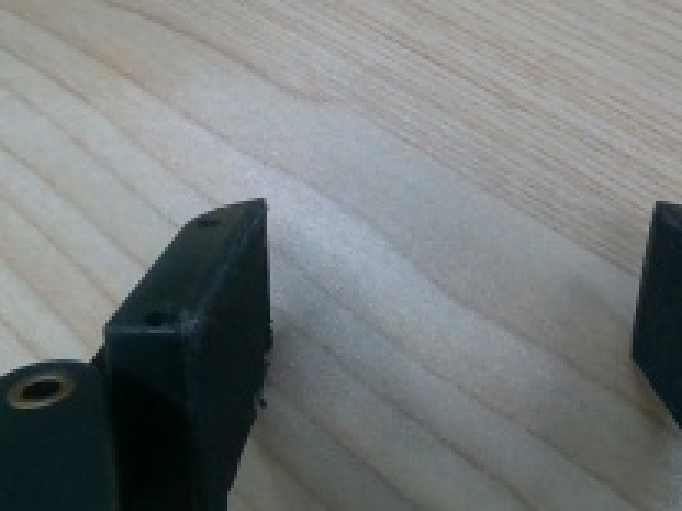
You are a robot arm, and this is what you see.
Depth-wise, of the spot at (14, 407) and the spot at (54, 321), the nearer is the spot at (14, 407).
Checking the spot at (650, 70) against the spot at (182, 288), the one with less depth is the spot at (182, 288).
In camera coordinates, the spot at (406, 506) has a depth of ten centimetres.
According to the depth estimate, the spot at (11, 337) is eleven centimetres from the camera.
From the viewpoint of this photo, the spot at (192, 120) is thirteen centimetres away.
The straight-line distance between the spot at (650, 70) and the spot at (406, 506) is nine centimetres.
